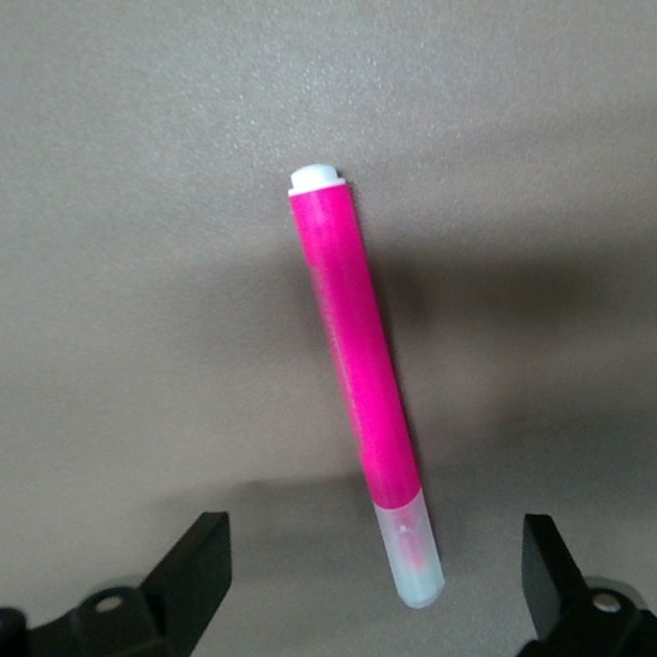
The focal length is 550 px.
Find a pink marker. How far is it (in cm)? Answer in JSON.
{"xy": [320, 194], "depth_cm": 13.5}
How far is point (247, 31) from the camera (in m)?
0.131
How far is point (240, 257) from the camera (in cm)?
14.6
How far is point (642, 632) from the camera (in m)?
0.102
